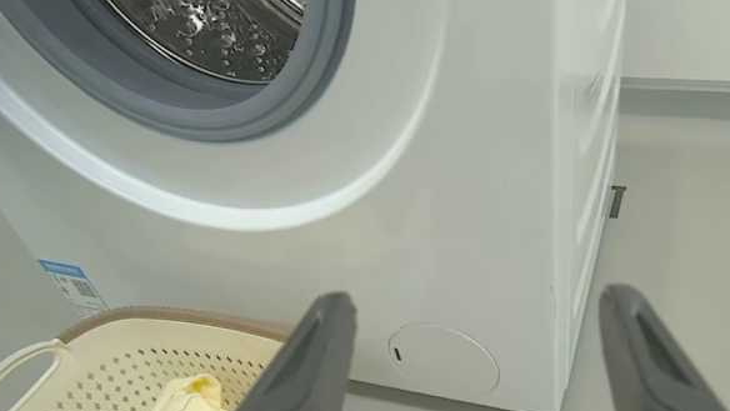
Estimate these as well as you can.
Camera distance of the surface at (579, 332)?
60.5cm
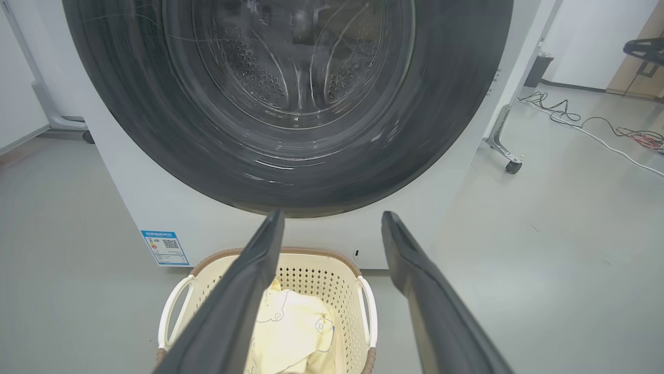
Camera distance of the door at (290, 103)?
39.4cm
